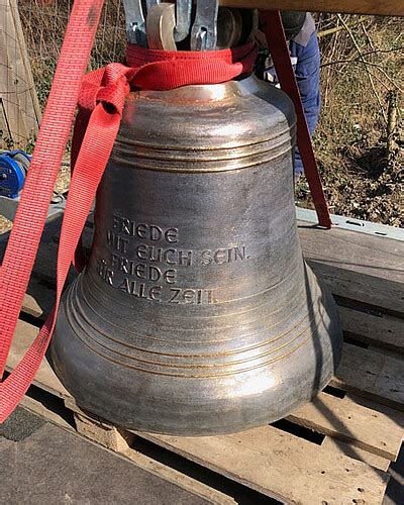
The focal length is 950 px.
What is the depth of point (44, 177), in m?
1.404
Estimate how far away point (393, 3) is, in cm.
138.5
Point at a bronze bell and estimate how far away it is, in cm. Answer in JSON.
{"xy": [198, 271], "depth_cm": 160.8}
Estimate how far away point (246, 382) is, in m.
1.631
